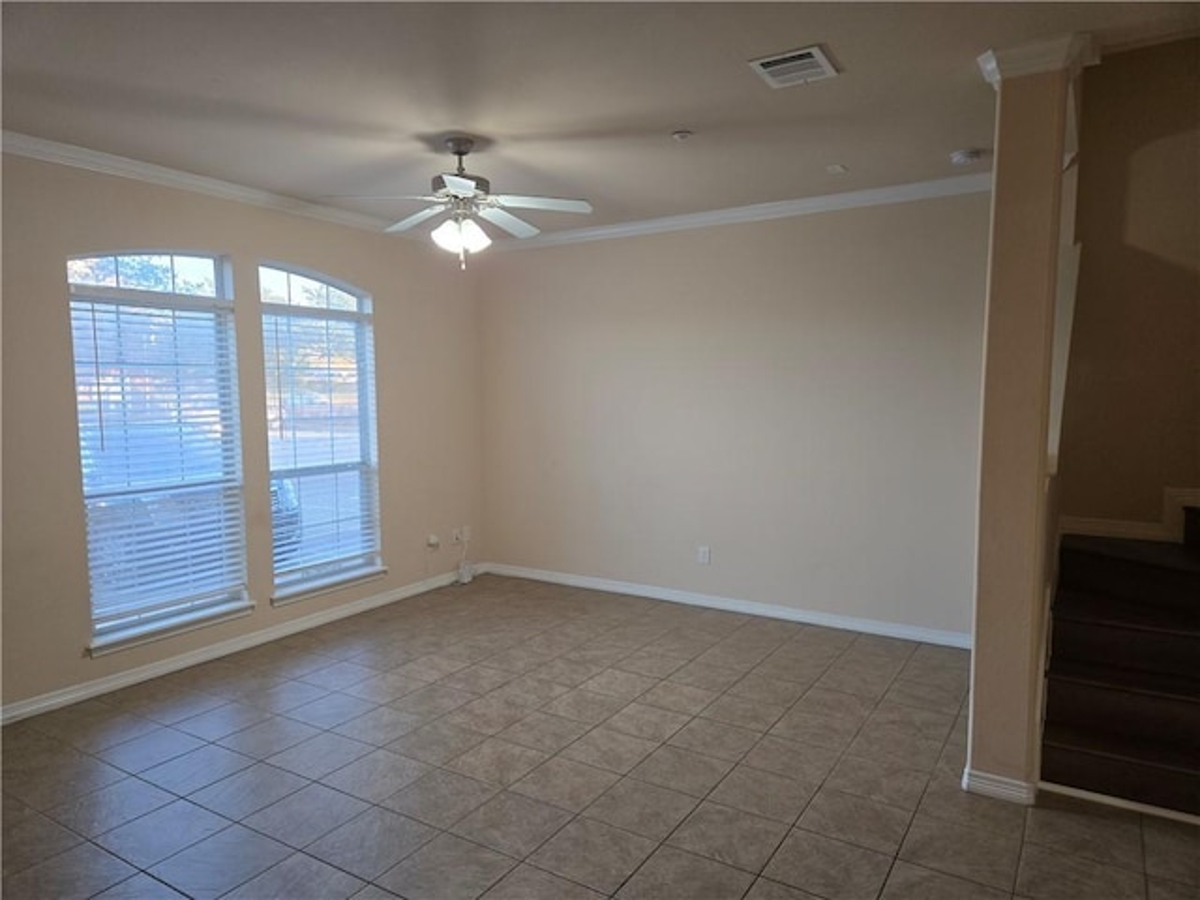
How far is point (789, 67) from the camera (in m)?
2.70
